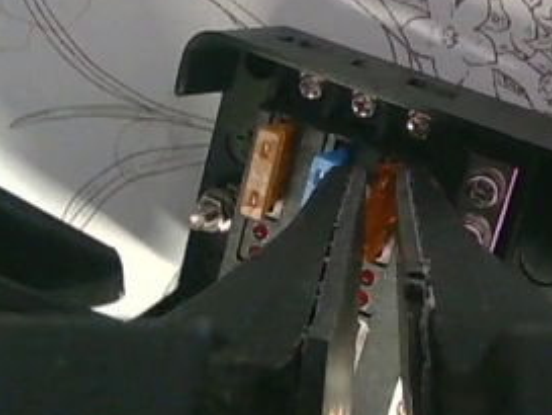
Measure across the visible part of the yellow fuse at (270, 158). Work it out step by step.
Real size ≈ 2.1 cm
Opposite edges: (255, 220), (279, 122)
Size in pixels = √((279 - 255)² + (220 - 122)²) = 101 px
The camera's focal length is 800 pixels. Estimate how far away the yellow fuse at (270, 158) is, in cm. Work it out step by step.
Depth = focal length × real size / size in pixels = 800 × 2.1 / 101 = 16.6 cm
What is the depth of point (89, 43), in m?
0.21
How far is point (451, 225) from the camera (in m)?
0.11
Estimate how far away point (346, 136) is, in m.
0.16
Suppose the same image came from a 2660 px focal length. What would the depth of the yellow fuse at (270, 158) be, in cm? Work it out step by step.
Depth = focal length × real size / size in pixels = 2660 × 2.1 / 101 = 55.3 cm
